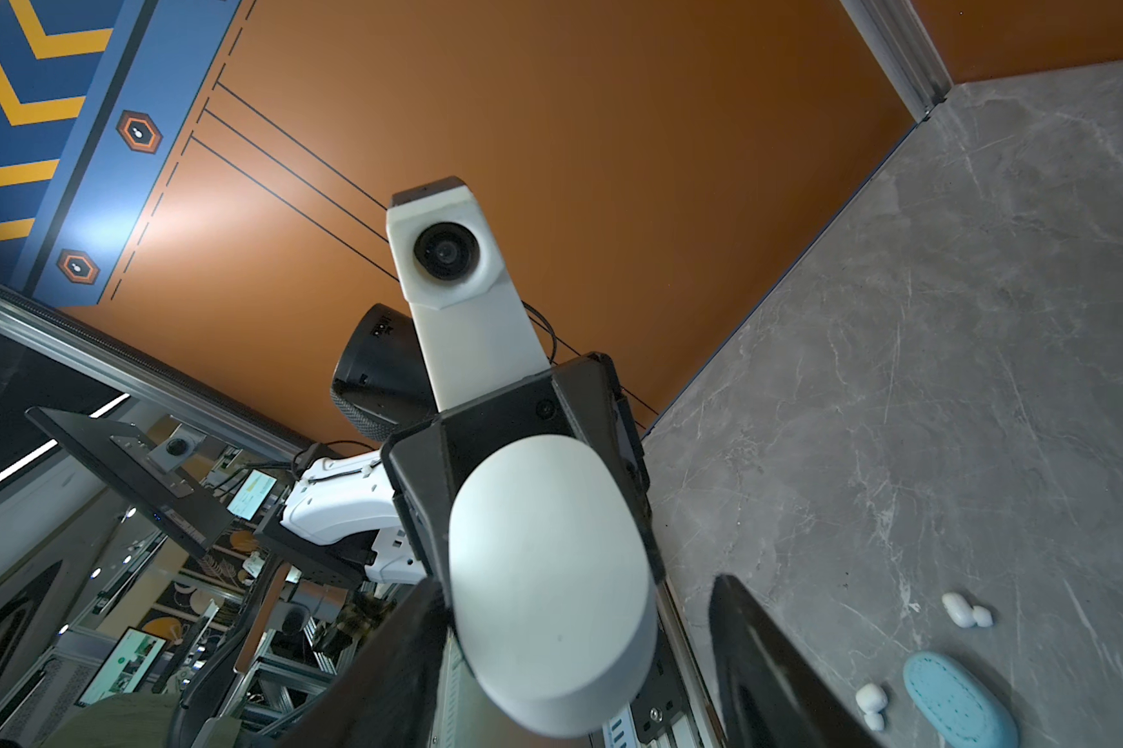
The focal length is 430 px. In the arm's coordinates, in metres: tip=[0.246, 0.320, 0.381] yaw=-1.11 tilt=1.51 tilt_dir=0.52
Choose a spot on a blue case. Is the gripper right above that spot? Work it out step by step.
Blue case: at (957, 701)
Where the gripper would land: (572, 596)
Offset right in the image ~ -0.010 m, ignoring height (the point only appears right of the landing spot because of the viewpoint)
Offset up in the image ~ 0.070 m, ignoring height (the point only appears below the landing spot because of the viewpoint)
Image right, in the arm's axes = (cos(yaw), sin(yaw)) = (cos(-1.11), sin(-1.11)) = (0.445, -0.896)
Image up, in the arm's axes = (-sin(yaw), cos(yaw)) = (0.896, 0.445)
Move = offset right * image right + offset up * image up = -0.010 * (0.445, -0.896) + 0.070 * (0.896, 0.445) = (0.058, 0.040) m
Target = tip + move = (0.246, 0.320) + (0.058, 0.040) = (0.304, 0.360) m
Length of the move = sqrt(0.058**2 + 0.040**2) = 0.070 m
Lined up (within 0.02 m)? 0.070 >= 0.02, so no
